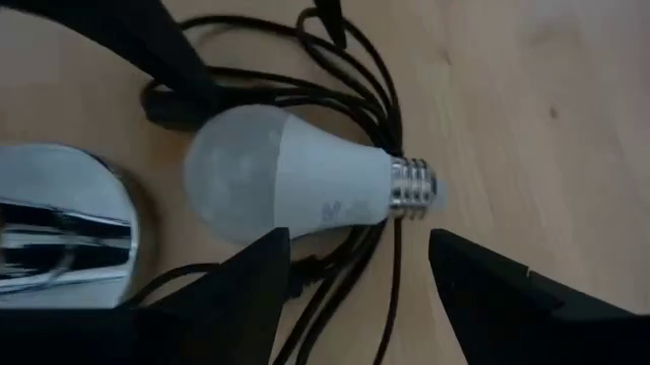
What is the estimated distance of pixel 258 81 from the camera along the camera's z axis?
185mm

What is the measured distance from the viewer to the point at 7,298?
14.6cm

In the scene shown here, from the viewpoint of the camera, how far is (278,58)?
7.43 inches

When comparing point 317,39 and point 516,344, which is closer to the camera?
point 516,344

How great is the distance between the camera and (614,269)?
0.175 m

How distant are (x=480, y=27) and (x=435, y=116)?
2.69 inches

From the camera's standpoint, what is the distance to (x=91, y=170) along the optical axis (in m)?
0.159

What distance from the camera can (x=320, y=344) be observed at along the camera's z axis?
0.525 ft

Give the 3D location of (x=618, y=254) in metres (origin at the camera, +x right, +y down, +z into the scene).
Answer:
(0.159, 0.039, 0.177)

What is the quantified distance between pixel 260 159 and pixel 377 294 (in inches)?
3.62

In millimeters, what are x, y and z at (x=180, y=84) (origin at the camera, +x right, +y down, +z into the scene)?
(-59, -40, 132)

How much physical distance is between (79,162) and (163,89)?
0.055 meters

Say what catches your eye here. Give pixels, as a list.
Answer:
- coiled black cord [345, 61]

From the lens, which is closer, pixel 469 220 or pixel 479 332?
pixel 479 332

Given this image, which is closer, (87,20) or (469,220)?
(87,20)

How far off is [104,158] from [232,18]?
0.105 meters

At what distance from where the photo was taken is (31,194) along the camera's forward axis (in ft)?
0.509

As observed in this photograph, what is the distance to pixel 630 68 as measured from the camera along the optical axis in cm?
20.3
